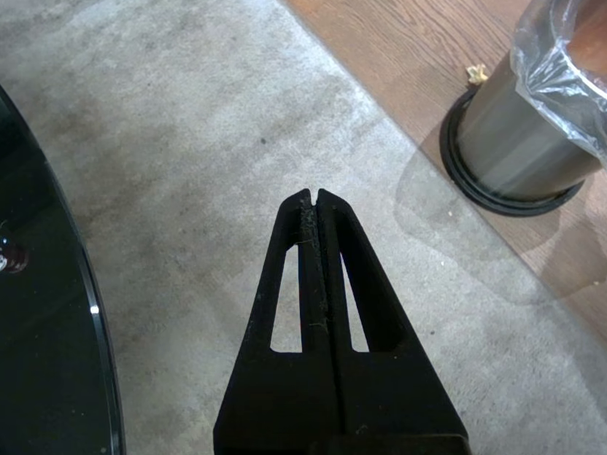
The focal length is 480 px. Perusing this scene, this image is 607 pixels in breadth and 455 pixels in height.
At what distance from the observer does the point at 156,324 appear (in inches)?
27.94

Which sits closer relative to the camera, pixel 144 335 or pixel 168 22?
pixel 144 335

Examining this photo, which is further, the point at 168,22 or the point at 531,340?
the point at 168,22

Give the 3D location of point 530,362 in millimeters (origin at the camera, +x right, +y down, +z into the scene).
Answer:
(335, 200, 717)

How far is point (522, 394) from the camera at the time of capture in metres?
0.704

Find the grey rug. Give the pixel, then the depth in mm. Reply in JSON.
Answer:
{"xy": [214, 109], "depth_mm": 808}

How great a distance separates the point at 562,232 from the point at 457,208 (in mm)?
168

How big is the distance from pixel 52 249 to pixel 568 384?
0.724 metres

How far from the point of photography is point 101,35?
0.840 metres

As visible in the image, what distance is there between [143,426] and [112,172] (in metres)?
0.404

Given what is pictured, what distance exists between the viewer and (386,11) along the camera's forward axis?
874 millimetres

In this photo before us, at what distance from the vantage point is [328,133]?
80.3 cm

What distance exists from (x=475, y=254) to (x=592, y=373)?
23.7 cm

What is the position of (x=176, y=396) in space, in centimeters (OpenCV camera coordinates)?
(-18.9, 25.0, 68.4)

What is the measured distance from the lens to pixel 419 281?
2.437ft

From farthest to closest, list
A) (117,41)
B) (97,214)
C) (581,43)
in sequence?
(117,41), (97,214), (581,43)

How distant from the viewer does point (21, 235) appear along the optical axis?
285 millimetres

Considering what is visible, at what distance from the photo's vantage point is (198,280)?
73.0 centimetres
